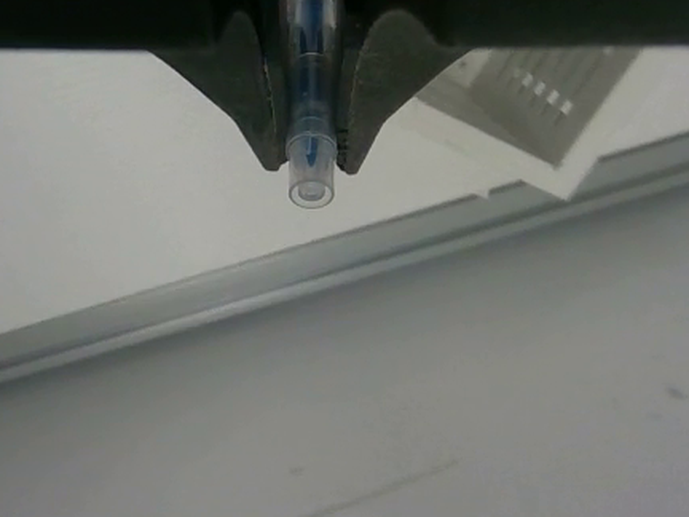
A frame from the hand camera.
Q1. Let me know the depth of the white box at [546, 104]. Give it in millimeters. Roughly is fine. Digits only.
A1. 283

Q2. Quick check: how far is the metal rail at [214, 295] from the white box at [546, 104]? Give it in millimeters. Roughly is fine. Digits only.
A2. 259

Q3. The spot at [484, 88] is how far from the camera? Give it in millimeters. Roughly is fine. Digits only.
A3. 332

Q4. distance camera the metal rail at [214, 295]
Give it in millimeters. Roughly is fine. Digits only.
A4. 441

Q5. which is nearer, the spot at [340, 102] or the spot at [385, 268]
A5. spot at [340, 102]

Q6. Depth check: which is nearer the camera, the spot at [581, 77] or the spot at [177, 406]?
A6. spot at [581, 77]

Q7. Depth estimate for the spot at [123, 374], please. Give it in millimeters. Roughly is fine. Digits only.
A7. 445

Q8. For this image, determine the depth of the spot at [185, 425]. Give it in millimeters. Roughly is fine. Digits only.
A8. 402

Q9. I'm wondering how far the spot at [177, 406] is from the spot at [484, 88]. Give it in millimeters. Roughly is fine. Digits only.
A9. 276

